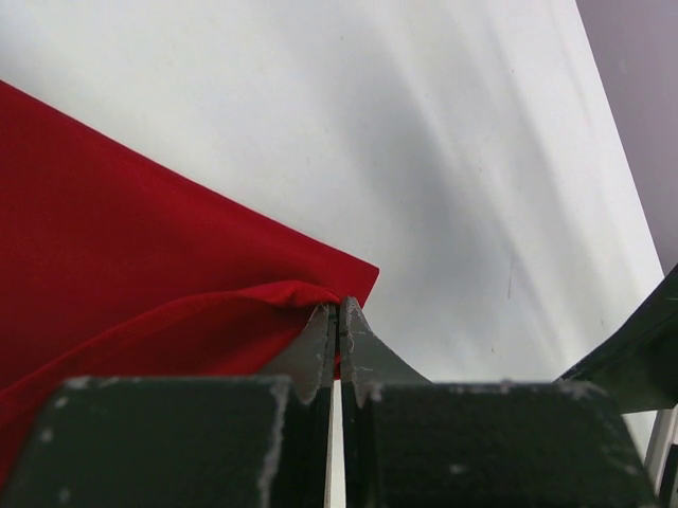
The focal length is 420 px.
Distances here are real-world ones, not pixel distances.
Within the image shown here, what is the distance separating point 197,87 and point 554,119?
280mm

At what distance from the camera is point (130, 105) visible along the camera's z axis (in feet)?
0.448

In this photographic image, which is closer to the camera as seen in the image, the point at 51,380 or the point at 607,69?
the point at 51,380

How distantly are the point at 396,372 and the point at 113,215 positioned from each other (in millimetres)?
104

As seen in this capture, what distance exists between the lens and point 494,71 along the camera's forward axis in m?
0.269

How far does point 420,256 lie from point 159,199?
0.433 ft

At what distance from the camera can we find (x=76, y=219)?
0.126 metres

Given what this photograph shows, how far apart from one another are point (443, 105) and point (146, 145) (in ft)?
0.540

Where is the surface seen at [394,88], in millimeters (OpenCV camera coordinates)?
(27, -87, 213)

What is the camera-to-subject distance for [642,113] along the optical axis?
44.8 centimetres

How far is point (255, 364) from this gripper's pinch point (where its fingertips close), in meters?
0.039

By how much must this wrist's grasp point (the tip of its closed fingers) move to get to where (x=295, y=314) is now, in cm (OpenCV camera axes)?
(-1.7, 0.5, 1.3)

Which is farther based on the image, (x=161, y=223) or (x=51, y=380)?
(x=161, y=223)

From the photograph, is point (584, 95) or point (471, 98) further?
point (584, 95)

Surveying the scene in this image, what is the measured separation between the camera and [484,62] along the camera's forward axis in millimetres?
263

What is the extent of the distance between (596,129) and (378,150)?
10.73 inches

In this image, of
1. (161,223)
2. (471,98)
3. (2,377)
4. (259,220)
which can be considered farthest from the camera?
(471,98)

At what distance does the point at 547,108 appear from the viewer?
31.3 centimetres

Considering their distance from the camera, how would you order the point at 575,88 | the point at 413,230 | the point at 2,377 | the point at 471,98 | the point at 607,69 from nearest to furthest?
1. the point at 2,377
2. the point at 413,230
3. the point at 471,98
4. the point at 575,88
5. the point at 607,69

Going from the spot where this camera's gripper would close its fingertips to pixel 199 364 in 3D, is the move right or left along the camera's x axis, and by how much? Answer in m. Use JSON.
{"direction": "left", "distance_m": 0.049}

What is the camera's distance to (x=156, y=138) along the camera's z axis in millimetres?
141

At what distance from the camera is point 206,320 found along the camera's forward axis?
146mm

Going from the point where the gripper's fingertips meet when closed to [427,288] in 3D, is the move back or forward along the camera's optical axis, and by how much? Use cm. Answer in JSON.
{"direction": "forward", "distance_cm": 7.3}

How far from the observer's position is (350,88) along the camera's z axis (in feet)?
0.639

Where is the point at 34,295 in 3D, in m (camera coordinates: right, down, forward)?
(-0.089, 0.011, 0.119)

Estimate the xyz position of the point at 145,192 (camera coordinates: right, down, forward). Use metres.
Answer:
(-0.066, -0.022, 0.138)

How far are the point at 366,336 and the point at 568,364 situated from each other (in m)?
0.282
